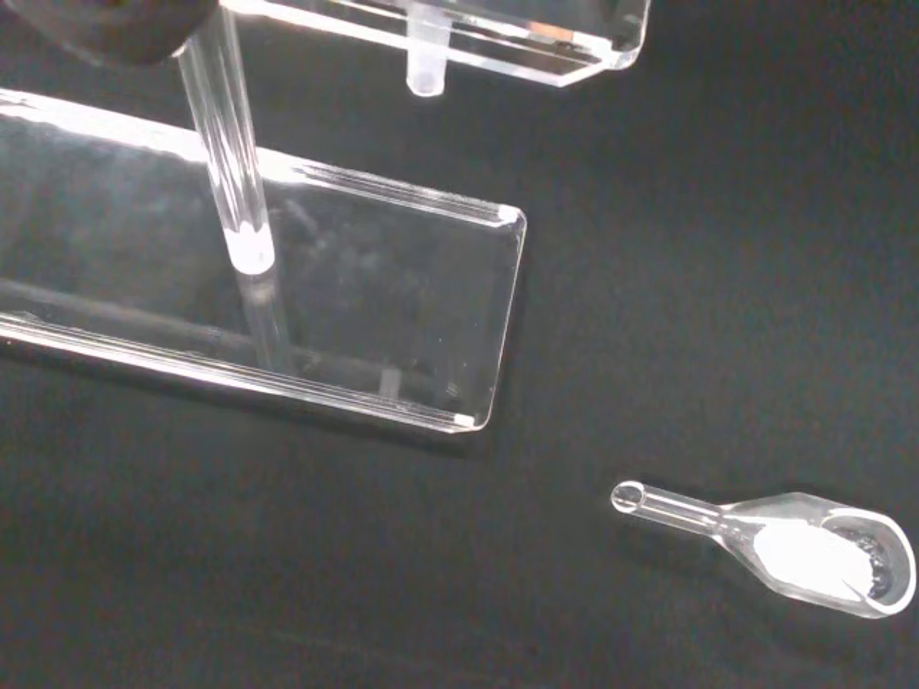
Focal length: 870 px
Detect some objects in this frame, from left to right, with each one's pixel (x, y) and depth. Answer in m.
1. clear plastic tray: [385, 299]; 0.334 m
2. clear plastic scoop: [804, 547]; 0.310 m

